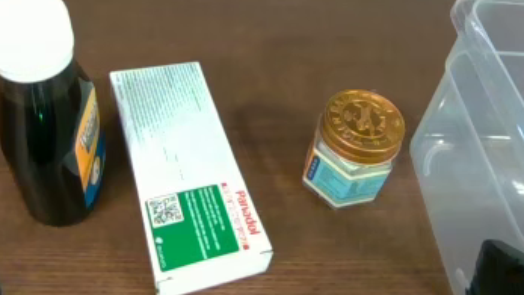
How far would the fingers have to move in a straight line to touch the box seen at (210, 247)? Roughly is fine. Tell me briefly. The box seen at (210, 247) is located 0.12 meters from the end effector's fingertips.
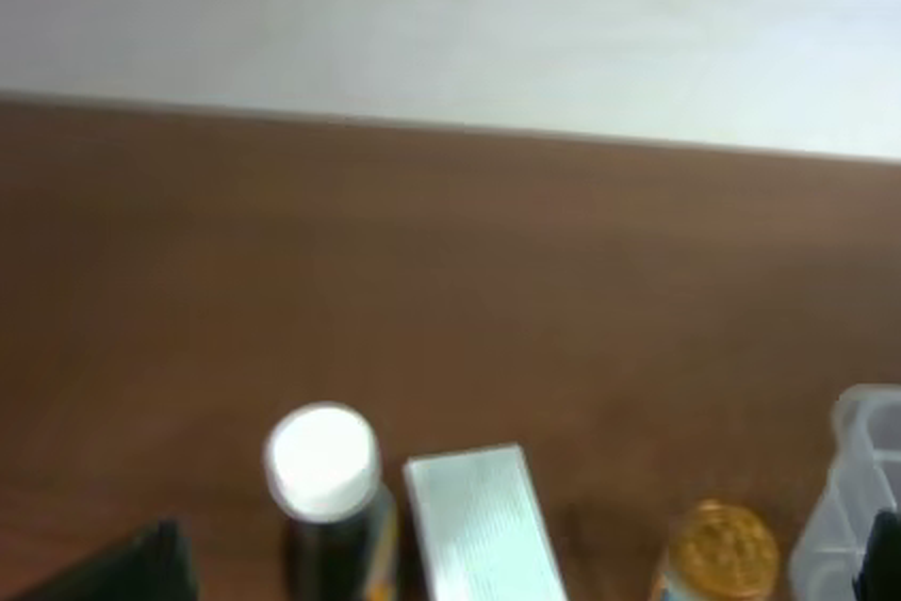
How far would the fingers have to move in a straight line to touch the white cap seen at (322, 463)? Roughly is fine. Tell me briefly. The white cap seen at (322, 463) is located 0.13 meters from the end effector's fingertips.
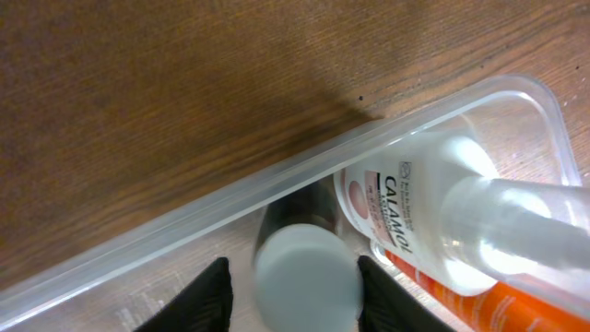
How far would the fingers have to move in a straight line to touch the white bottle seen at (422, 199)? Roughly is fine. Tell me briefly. The white bottle seen at (422, 199) is located 0.05 meters from the end effector's fingertips.
